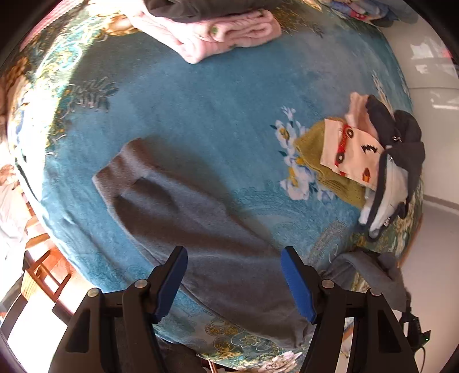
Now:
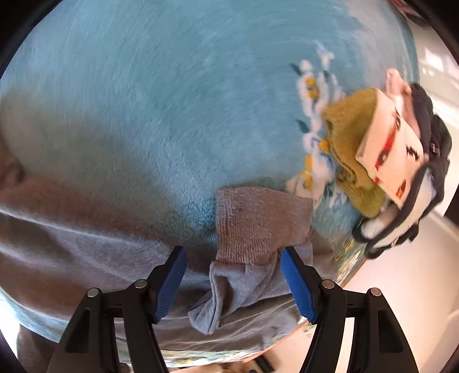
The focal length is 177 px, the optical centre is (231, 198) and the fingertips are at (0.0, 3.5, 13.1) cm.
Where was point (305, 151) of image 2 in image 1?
[287, 165]
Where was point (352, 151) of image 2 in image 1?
[318, 160]
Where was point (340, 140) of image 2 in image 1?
[307, 156]
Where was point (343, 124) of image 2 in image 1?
[305, 147]
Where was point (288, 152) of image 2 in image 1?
[277, 167]
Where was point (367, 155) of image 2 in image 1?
[325, 159]
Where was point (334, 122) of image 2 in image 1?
[298, 147]
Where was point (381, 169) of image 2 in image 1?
[341, 165]
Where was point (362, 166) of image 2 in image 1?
[326, 167]
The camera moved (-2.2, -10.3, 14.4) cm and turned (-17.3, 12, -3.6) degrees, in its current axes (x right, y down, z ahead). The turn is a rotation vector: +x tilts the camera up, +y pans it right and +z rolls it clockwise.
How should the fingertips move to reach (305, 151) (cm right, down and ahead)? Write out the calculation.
Same point in image 1: (287, 165)
Lens distortion: small
Corrected for the turn = (287, 165) rotated by (17.3, -12, 3.6) degrees = (255, 110)
Parallax in x = 255 - 305 = -50 px
Pixels from centre = 255 - 231 = 24 px
Depth = (focal length * move right - pixels from centre * move ahead) / parallax = (177 * (-2.2) - 24 * 14.4) / (-50) = (-389.4 - 345.6) / (-50) = -735 / (-50) = 14.7 cm
Right of the camera: about 6.8 cm
Down from the camera: about -4.3 cm
Offset = (right, down, depth) - fingertips = (6.8, -4.3, 14.7) - (0.0, 3.5, 13.1) = (6.8, -7.8, 1.6) cm
Between the fingers? no
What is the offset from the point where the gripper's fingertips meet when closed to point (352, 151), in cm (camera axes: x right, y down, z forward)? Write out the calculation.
Same point in image 1: (318, 160)
Lens distortion: too large to triangulate
Estimated depth: about 15.4 cm
Right of the camera: about 13.3 cm
Down from the camera: about -5.2 cm
Offset = (right, down, depth) - fingertips = (13.3, -5.2, 15.4) - (0.0, 3.5, 13.1) = (13.3, -8.7, 2.3) cm
Between the fingers? no
